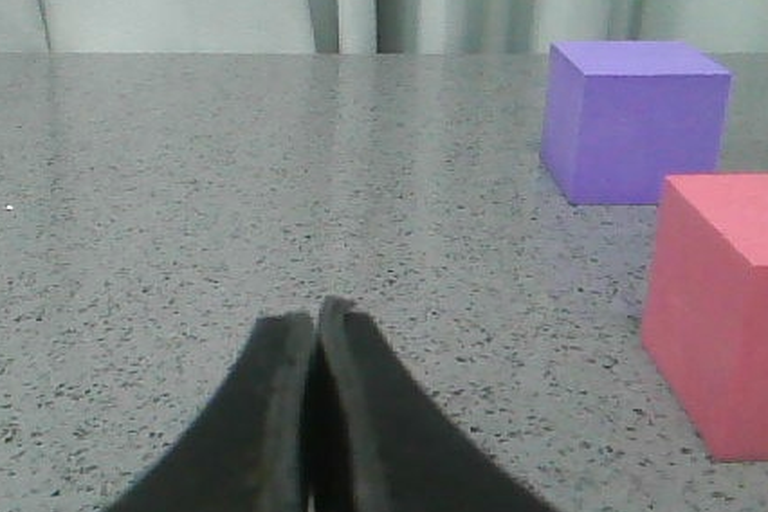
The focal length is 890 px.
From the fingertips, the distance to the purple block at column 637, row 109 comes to 30.0 centimeters.
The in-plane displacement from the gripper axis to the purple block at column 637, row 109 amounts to 14.1 centimeters right and 3.6 centimeters down.
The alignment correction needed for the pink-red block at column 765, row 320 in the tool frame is 11.5 centimeters right and 4.2 centimeters down.
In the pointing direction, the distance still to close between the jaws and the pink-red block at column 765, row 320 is 9.8 centimeters.
